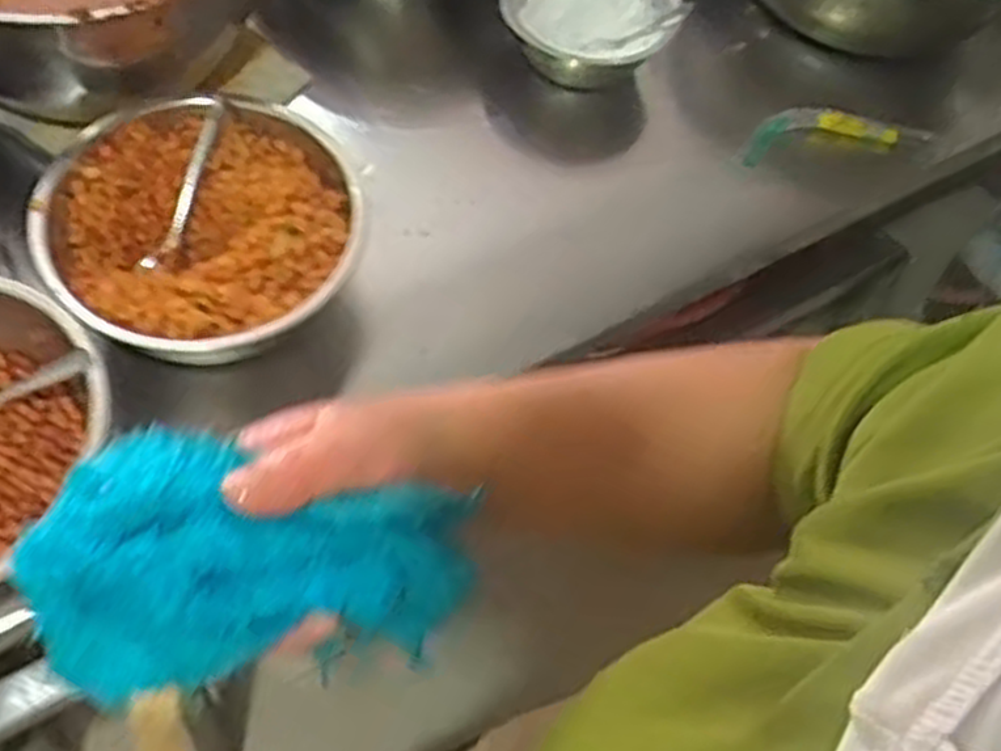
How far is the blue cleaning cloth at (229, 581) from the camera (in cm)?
35.1
